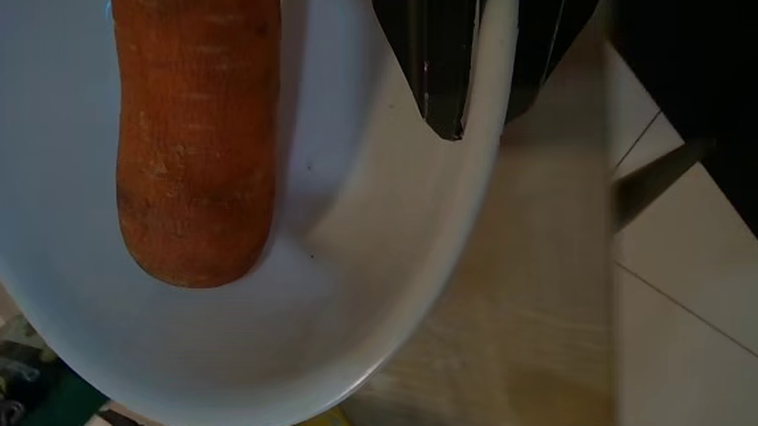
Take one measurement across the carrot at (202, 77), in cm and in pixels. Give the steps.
Actual size ~ 3.2 cm
Edges: (120, 80), (280, 75)
Size in the image = sqrt((280 - 120)**2 + (80 - 75)**2) = 160 px
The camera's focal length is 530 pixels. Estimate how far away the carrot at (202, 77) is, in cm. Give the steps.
Distance from the camera = focal length * actual size / size in the image = 530 * 3.2 / 160 = 10.6 cm
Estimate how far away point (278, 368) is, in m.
0.103
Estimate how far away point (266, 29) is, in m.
0.101
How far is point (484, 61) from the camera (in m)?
0.067
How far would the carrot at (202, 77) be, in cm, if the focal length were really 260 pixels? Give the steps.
Distance from the camera = focal length * actual size / size in the image = 260 * 3.2 / 160 = 5.2 cm
